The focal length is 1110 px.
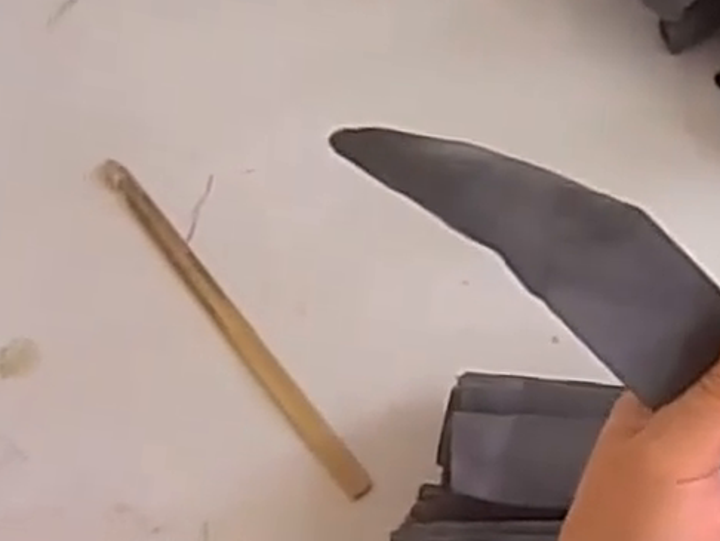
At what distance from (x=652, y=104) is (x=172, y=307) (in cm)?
31.0

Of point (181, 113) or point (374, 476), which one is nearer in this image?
point (374, 476)

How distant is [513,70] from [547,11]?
52 mm

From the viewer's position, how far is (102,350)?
650 millimetres

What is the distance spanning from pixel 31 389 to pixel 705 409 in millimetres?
434

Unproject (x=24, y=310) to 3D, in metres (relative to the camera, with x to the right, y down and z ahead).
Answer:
(-0.190, 0.024, 0.668)

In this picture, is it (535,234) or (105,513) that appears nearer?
(535,234)

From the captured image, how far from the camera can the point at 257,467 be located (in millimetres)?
596

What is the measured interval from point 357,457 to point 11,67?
360 millimetres

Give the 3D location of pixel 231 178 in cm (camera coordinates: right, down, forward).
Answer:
(-7.6, -5.6, 69.6)

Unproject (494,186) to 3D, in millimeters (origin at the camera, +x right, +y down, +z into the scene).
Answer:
(44, -28, 360)

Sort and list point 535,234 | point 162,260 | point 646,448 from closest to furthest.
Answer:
point 646,448
point 535,234
point 162,260

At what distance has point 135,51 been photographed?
76.4 cm

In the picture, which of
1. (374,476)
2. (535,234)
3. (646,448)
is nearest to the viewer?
(646,448)

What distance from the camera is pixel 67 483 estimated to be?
61.2cm

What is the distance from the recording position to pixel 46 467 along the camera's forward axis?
62.0cm

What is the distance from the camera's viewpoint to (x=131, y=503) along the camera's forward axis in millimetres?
601

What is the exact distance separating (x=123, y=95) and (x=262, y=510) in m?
0.299

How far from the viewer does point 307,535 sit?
0.571m

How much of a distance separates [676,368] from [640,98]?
36.6cm

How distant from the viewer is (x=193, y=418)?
0.618m

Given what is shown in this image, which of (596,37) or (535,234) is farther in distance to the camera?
(596,37)

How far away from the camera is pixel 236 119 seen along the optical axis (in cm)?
71.9
